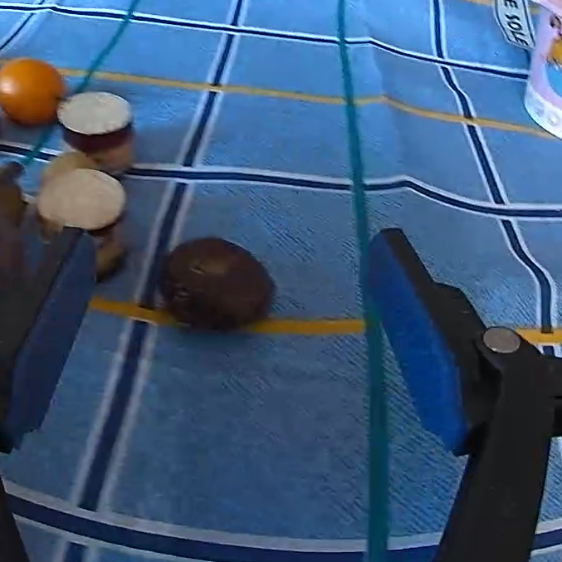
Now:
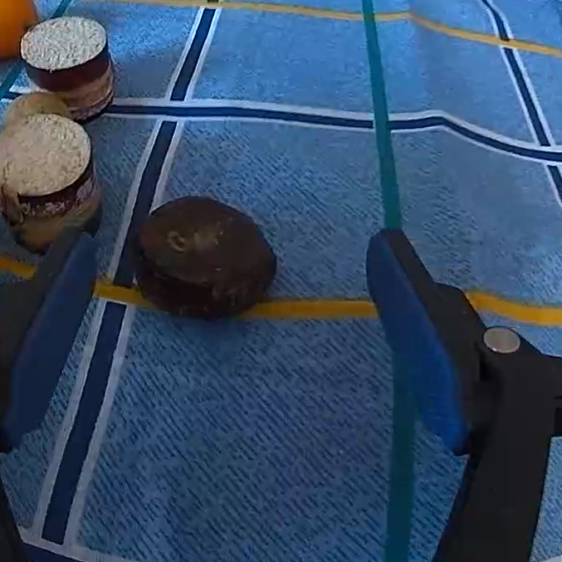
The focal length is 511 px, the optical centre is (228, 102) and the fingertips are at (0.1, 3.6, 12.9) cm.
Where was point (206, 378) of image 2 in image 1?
[217, 377]
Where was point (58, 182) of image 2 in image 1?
[99, 221]
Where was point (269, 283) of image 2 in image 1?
[268, 306]
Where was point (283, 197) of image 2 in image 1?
[277, 243]
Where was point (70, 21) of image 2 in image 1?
[97, 95]
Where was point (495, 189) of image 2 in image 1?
[453, 238]
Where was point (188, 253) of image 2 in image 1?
[206, 277]
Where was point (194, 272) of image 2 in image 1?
[209, 293]
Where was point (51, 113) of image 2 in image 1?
[88, 168]
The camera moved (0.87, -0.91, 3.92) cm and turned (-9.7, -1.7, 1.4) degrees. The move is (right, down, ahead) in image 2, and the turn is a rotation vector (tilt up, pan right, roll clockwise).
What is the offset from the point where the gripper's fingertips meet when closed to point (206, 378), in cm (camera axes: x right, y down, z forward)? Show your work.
Match in image 1: (217, 377)
Lens distortion: significant, but it mostly cancels in the depth
Without the rotation = (217, 377) rotated by (9.7, 1.7, -1.4) degrees = (238, 274)
Parallax in y = 274 − 378 = -104 px
Pixels from centre = 274 − 102 = 172 px
Depth = (focal length × move down − pixels from centre × move ahead) / parallax = (511 × (-0.91) − 172 × 3.92) / (-104) = (-465.01 − 674.24) / (-104) = -1139.25 / (-104) = 11.0 cm
Right of the camera ≈ -0.5 cm
Down from the camera ≈ 6.6 cm
From the fingertips = (right, down, depth) − fingertips = (-0.5, 6.6, 11.0) − (0.1, 3.6, 12.9) = (-0.6, 3.0, -1.9) cm
Would closing now pinch that exact spot? no
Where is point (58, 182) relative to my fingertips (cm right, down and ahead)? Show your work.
Match in image 1: (99, 221)
Lens distortion: small
Without the rotation = (99, 221) rotated by (9.7, 1.7, -1.4) degrees = (120, 135)
Parallax in x = 120 − 58 = 62 px
Pixels from centre = 120 − 228 = -108 px
Depth = (focal length × move right − pixels from centre × move ahead) / parallax = (511 × 0.87 − (-108) × 3.92) / 62 = (444.57 − (-423.36)) / 62 = 867.93 / 62 = 14.0 cm
Right of the camera ≈ -4.9 cm
Down from the camera ≈ 2.3 cm
From the fingertips = (right, down, depth) − fingertips = (-4.9, 2.3, 14.0) − (0.1, 3.6, 12.9) = (-5.0, -1.3, 1.1) cm
Would closing now pinch that exact spot? maybe
